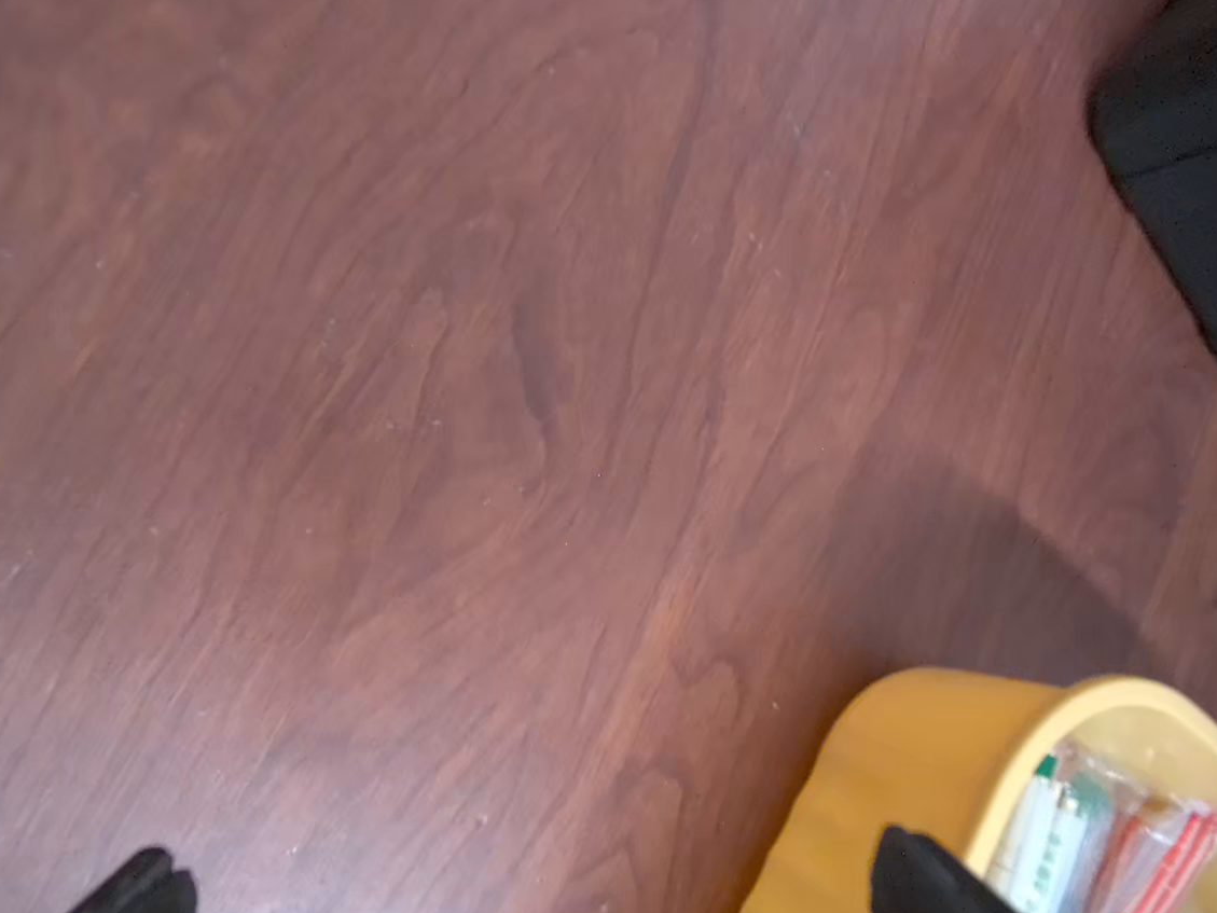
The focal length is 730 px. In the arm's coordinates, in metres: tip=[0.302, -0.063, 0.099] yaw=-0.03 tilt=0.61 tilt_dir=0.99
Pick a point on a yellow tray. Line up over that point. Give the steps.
Yellow tray: at (934, 749)
Where the gripper would land: (423, 677)
Gap right in the image ≈ 0.121 m
Gap up in the image ≈ -0.019 m
Image right, in the arm's axes = (cos(yaw), sin(yaw)) = (cos(-0.03), sin(-0.03)) = (1.000, -0.030)
Image up, in the arm's axes = (-sin(yaw), cos(yaw)) = (0.030, 1.000)
Move = gap right × image right + gap up × image up = 0.121 × (1.000, -0.030) + (-0.019) × (0.030, 1.000) = (0.120, -0.023) m
Goal = tip + move = (0.302, -0.063) + (0.120, -0.023) = (0.422, -0.086) m
Distance to move = √(0.120² + (-0.023)²) = 0.122 m
Lined up to begin with (within 0.02 m)? 0.122 ≥ 0.02, so no
